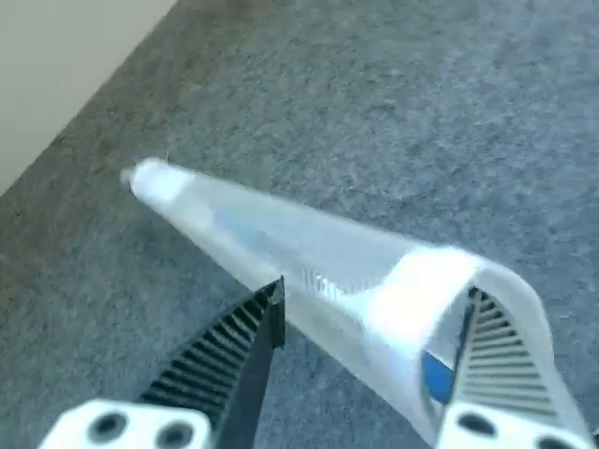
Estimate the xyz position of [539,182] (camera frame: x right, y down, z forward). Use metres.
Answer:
(0.147, -0.026, 0.262)

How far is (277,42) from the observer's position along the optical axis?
1.153 feet

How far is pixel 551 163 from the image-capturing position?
262 mm

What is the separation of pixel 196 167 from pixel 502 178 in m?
0.23

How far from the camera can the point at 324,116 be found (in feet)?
1.05

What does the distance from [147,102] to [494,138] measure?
293 millimetres

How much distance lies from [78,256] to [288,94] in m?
0.23

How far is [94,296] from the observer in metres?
0.36

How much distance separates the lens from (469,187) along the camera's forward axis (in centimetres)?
27.4

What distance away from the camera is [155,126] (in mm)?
377

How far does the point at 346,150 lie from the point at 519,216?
12.2cm

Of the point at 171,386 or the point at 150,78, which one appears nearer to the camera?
the point at 171,386

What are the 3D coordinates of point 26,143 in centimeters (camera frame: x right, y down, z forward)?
(-26.7, -8.0, 41.3)

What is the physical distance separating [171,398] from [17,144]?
0.42 metres

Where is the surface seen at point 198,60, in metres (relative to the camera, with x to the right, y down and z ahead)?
(-0.090, -0.147, 0.376)

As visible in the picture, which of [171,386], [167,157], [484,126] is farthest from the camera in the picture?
[167,157]

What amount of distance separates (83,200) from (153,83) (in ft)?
0.41

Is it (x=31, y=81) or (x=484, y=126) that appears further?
(x=31, y=81)

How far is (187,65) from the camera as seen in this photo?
1.245 feet

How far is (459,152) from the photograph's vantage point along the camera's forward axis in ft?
0.92

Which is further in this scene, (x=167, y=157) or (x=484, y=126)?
(x=167, y=157)

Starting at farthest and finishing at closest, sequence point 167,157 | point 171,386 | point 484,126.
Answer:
1. point 167,157
2. point 484,126
3. point 171,386

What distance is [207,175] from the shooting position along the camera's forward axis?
1.141ft
